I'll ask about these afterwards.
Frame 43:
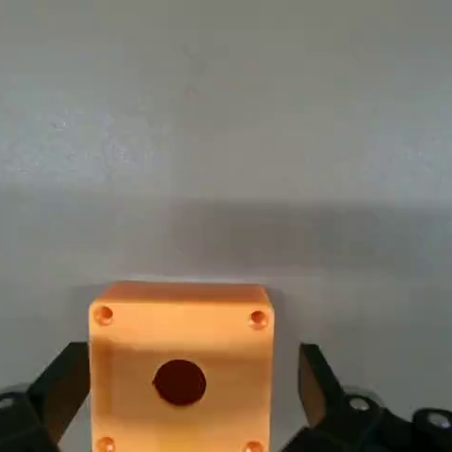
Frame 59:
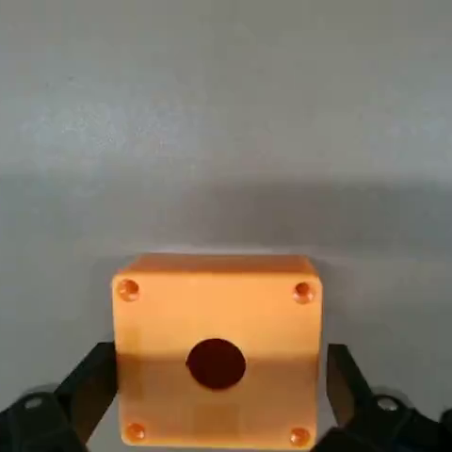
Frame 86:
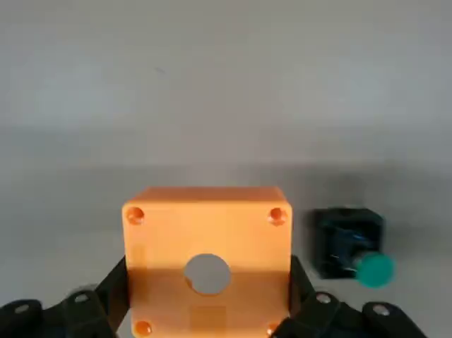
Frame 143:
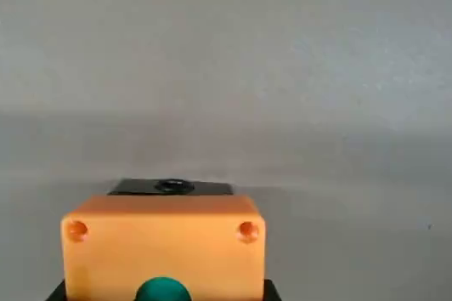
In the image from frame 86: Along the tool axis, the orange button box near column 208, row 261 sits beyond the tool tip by 17.7 centimeters.
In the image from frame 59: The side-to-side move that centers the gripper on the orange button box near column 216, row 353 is 0.2 centimeters left.
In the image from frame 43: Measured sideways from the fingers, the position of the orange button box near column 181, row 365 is 0.6 centimeters left.
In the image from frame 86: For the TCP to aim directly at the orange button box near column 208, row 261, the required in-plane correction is 1.9 centimeters left and 8.5 centimeters down.
